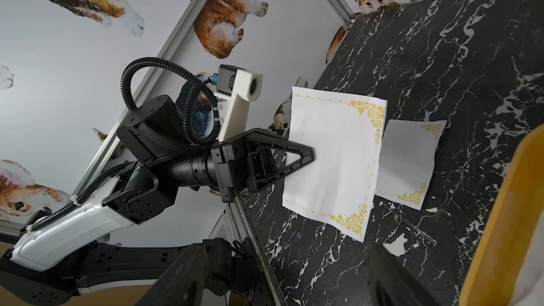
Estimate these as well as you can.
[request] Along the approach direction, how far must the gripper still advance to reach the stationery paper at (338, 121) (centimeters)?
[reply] Moving straight along its axis, the tool tip reaches the level of the stationery paper at (338, 121) after 14 centimeters.
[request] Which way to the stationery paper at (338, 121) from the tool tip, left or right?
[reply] The stationery paper at (338, 121) lies to the gripper's right.
